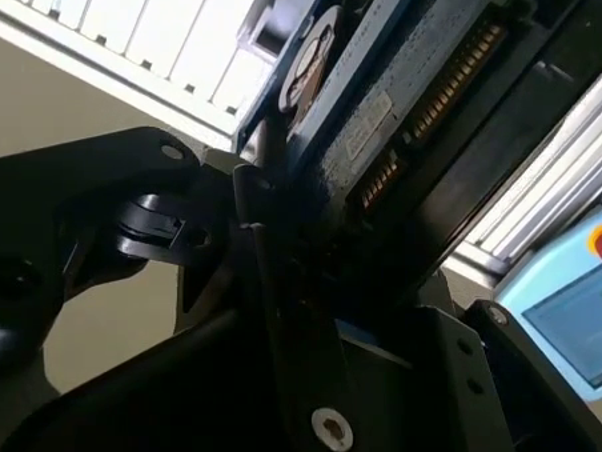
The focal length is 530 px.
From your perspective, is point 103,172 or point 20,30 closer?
point 103,172

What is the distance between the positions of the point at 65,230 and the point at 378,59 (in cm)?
7.6

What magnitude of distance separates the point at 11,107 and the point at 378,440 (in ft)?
4.784

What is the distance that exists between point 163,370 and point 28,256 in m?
0.023

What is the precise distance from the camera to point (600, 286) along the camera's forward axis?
0.515 metres

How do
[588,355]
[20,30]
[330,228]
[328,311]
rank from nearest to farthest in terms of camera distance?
[328,311]
[330,228]
[20,30]
[588,355]

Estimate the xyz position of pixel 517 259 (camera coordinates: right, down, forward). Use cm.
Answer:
(22.3, 3.4, 54.0)

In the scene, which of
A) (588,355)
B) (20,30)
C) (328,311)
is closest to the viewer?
(328,311)

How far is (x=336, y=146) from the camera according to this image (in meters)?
0.120

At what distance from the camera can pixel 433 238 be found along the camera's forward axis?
99 millimetres

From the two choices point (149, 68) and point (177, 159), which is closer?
point (177, 159)

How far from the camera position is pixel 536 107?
85 mm

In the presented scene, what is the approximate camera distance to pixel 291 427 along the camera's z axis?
62 millimetres

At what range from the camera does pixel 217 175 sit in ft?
0.379

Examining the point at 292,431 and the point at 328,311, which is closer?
the point at 292,431

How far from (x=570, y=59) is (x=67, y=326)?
1667 millimetres

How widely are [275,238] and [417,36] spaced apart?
51 millimetres

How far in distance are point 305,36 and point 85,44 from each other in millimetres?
317

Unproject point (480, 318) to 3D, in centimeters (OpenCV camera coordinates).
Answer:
(3.9, 2.0, 11.4)

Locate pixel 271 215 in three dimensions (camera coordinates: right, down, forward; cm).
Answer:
(-0.6, -0.2, 10.8)

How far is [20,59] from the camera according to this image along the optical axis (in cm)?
122.2

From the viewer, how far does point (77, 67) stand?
43.3 cm

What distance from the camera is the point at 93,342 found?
1569 mm
